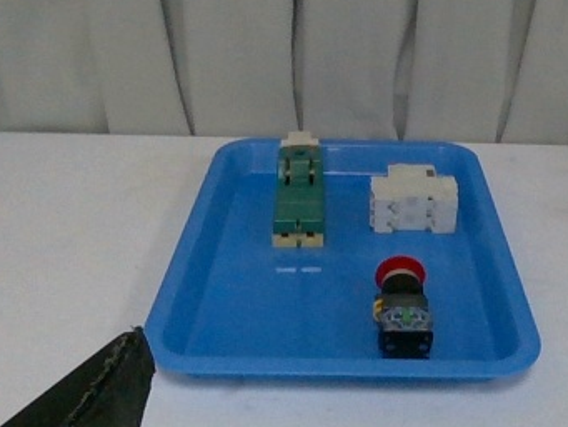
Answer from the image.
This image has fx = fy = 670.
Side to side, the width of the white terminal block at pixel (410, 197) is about 8 cm.
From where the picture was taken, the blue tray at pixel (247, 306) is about 51 cm away.
